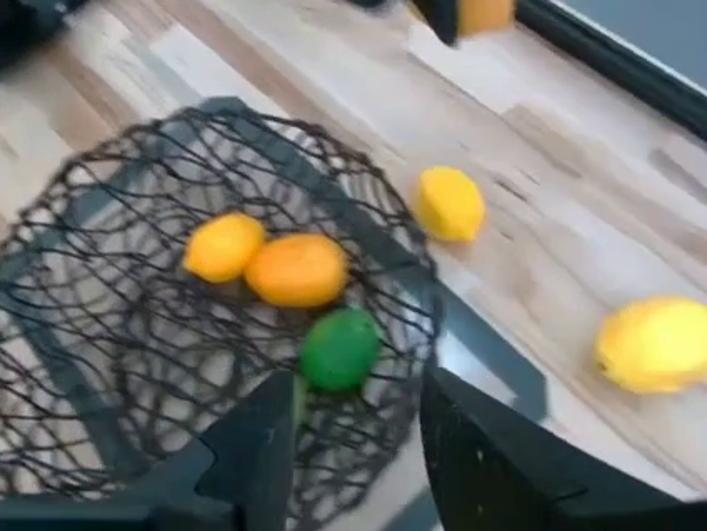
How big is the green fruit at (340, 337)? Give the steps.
True size ~ 5.7 cm
Opposite edges: (340, 309), (340, 389)
Size in pixels = 389 - 309 = 80 px
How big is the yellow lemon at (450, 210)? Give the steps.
True size ~ 5.9 cm
Opposite edges: (450, 167), (450, 239)
Size in pixels = 239 - 167 = 72 px
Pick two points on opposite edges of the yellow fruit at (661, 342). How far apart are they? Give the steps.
True size ~ 6.5 cm
Opposite edges: (658, 296), (666, 391)
Size in pixels = sqrt((666 - 658)**2 + (391 - 296)**2) = 95 px
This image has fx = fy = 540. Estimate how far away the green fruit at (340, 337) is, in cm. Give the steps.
Depth = focal length * true size / size in pixels = 540 * 5.7 / 80 = 38.5 cm
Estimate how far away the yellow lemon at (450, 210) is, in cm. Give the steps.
Depth = focal length * true size / size in pixels = 540 * 5.9 / 72 = 44.2 cm
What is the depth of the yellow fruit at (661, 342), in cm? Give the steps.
Depth = focal length * true size / size in pixels = 540 * 6.5 / 95 = 36.9 cm
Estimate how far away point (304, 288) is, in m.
0.40
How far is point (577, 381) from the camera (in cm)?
40.8
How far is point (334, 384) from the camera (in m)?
0.39
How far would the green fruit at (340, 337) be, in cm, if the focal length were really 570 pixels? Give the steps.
Depth = focal length * true size / size in pixels = 570 * 5.7 / 80 = 40.6 cm
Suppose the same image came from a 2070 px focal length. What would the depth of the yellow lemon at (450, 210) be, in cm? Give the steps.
Depth = focal length * true size / size in pixels = 2070 * 5.9 / 72 = 169.6 cm
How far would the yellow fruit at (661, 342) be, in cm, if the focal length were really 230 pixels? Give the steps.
Depth = focal length * true size / size in pixels = 230 * 6.5 / 95 = 15.7 cm
